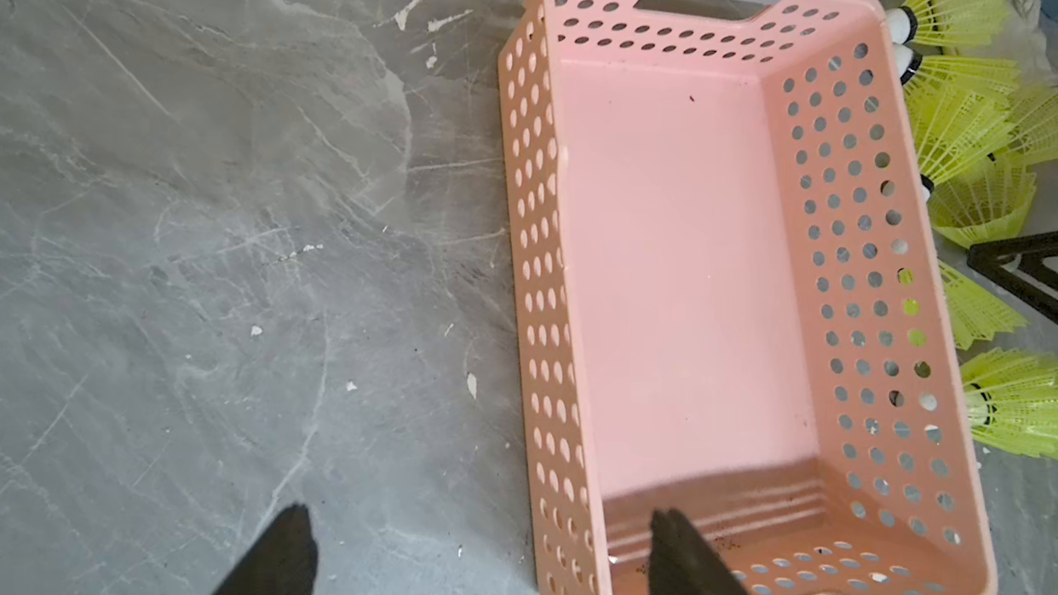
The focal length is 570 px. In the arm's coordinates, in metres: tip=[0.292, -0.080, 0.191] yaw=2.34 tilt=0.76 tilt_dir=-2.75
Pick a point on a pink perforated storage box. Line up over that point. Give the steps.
Pink perforated storage box: pixel (742, 380)
Where the gripper would land: (341, 423)
Gap right in the image ~ 0.232 m
Gap up in the image ~ 0.015 m
Image right, in the arm's axes = (cos(yaw), sin(yaw)) = (cos(2.34), sin(2.34)) = (-0.696, 0.718)
Image up, in the arm's axes = (-sin(yaw), cos(yaw)) = (-0.718, -0.696)
Move = gap right * image right + gap up * image up = 0.232 * (-0.696, 0.718) + 0.015 * (-0.718, -0.696) = (-0.172, 0.156) m
Target = tip + move = (0.292, -0.080) + (-0.172, 0.156) = (0.120, 0.076) m
Distance to move = sqrt((-0.172)**2 + 0.156**2) = 0.232 m
Lined up before the move (within 0.02 m)? 0.232 >= 0.02, so no
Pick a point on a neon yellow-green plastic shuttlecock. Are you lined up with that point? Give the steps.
Neon yellow-green plastic shuttlecock: pixel (1032, 406)
Where the gripper would land: (341, 423)
Gap right in the image ~ 0.405 m
Gap up in the image ~ 0.000 m
Image right, in the arm's axes = (cos(yaw), sin(yaw)) = (cos(2.34), sin(2.34)) = (-0.696, 0.718)
Image up, in the arm's axes = (-sin(yaw), cos(yaw)) = (-0.718, -0.696)
Move = gap right * image right + gap up * image up = 0.405 * (-0.696, 0.718) + 0.000 * (-0.718, -0.696) = (-0.282, 0.291) m
Target = tip + move = (0.292, -0.080) + (-0.282, 0.291) = (0.010, 0.211) m
Distance to move = sqrt((-0.282)**2 + 0.291**2) = 0.405 m
Lined up (within 0.02 m)? 0.405 >= 0.02, so no
